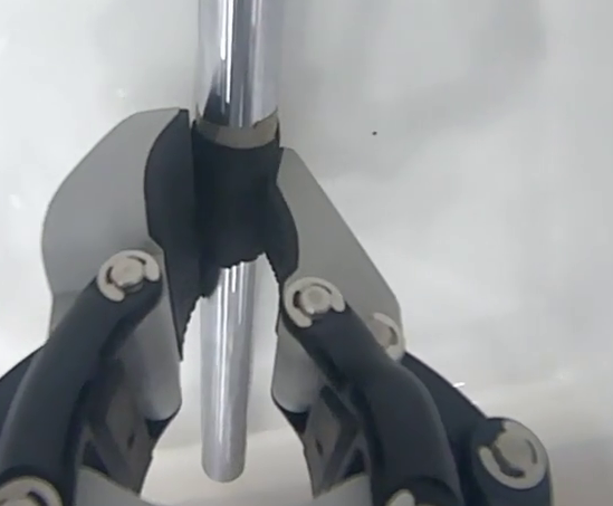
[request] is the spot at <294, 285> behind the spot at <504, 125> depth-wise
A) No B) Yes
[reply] A)
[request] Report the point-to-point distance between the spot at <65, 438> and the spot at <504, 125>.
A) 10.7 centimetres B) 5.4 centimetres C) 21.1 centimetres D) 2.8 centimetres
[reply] A)
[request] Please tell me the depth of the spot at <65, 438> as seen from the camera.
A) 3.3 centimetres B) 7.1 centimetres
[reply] B)
